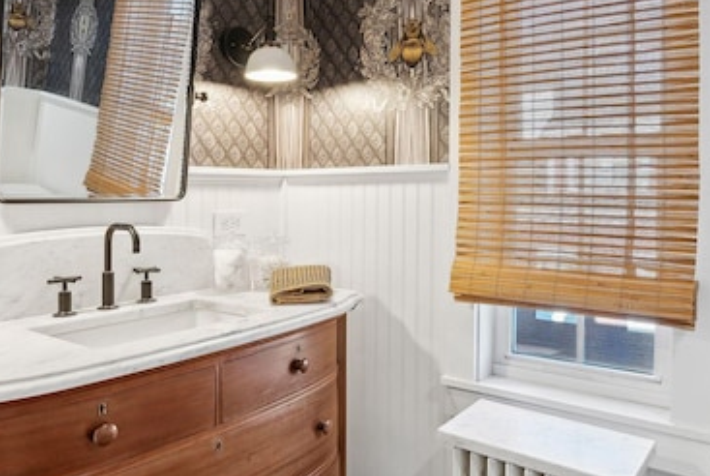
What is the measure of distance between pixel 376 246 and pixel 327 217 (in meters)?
0.27

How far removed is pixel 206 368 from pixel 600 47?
4.56 feet

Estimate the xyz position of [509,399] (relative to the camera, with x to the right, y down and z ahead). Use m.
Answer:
(0.51, 0.53, 1.94)

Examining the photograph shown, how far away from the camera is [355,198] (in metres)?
2.33

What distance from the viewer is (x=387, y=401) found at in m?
2.29

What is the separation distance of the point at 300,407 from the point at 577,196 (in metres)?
1.03

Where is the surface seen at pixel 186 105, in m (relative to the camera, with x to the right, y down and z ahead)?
(-0.59, -0.48, 2.19)

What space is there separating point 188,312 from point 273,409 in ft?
1.75

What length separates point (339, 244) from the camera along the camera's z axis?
2395mm

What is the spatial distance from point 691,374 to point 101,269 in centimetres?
179

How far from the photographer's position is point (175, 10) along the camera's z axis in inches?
84.0

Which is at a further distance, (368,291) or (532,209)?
(368,291)

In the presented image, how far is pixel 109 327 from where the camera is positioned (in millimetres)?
1886

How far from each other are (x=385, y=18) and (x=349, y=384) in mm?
1430

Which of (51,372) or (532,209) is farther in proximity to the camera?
(532,209)

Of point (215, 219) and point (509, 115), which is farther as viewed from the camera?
point (215, 219)

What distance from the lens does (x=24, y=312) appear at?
1.82 m

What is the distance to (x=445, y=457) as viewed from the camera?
83.4 inches

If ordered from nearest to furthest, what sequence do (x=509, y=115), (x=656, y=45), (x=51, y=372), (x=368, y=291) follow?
(x=51, y=372), (x=656, y=45), (x=509, y=115), (x=368, y=291)

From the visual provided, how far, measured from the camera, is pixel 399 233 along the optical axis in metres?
2.19

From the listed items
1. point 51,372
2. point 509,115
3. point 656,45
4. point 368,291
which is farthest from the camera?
point 368,291

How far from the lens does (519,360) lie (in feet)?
6.68

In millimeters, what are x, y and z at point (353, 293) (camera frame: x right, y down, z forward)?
(3, 187, 2080)
